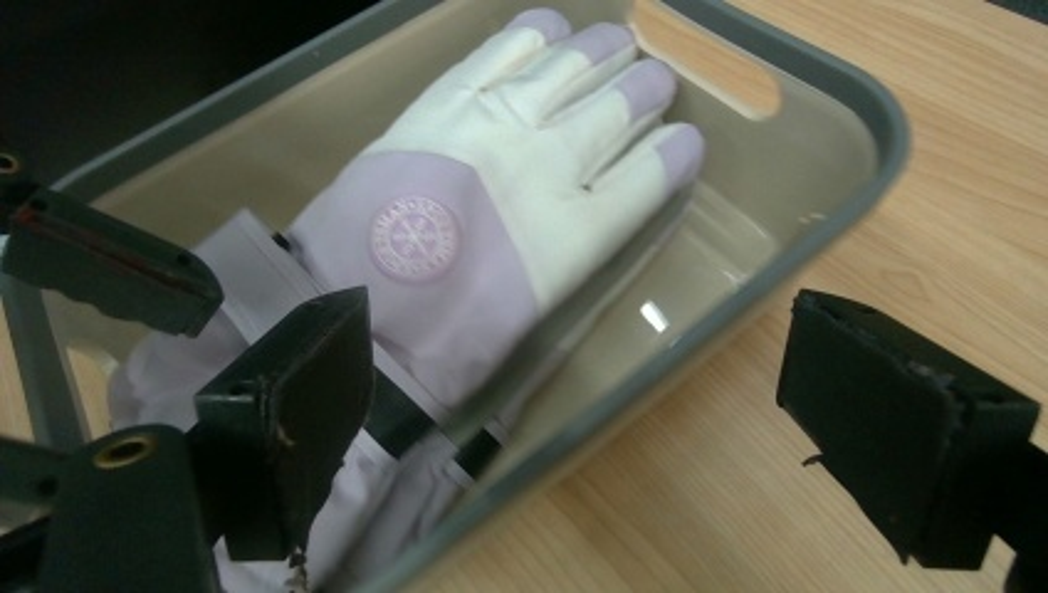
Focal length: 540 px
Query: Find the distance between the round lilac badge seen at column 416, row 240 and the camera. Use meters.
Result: I'd say 0.177 meters.
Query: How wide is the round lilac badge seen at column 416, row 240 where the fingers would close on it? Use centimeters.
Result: Approximately 2.8 centimeters.
